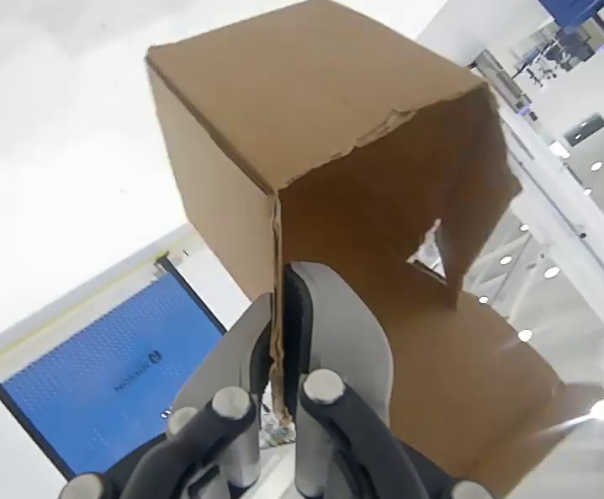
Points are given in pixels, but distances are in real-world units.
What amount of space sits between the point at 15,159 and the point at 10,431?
2.87 metres

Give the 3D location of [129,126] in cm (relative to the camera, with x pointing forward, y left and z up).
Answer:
(29.5, 12.2, 8.9)

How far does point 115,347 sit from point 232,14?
9.948 feet

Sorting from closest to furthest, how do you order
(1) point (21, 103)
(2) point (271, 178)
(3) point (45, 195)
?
(2) point (271, 178)
(1) point (21, 103)
(3) point (45, 195)

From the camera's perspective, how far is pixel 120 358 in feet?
9.31

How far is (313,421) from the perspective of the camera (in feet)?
0.25

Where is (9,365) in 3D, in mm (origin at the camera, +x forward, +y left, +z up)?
(2493, 1958, -778)

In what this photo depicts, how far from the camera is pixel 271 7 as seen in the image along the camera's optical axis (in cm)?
31.2

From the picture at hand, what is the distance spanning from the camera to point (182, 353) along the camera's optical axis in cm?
307.0

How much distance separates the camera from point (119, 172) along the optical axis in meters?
0.34

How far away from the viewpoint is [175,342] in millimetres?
3091

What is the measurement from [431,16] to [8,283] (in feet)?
2.13

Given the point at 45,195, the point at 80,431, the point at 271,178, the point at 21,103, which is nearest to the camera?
the point at 271,178

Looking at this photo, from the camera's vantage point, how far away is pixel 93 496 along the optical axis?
2.48 inches

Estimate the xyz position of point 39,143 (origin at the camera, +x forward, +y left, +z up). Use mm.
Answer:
(237, 156, 65)

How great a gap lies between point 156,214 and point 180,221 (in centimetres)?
8.2

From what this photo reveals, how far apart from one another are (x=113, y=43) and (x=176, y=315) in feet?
10.45

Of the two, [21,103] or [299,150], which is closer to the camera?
[299,150]

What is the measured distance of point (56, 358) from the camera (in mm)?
2648

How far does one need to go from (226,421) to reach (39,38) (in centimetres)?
19.9

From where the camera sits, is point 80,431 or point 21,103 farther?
point 80,431

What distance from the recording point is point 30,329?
244.4cm
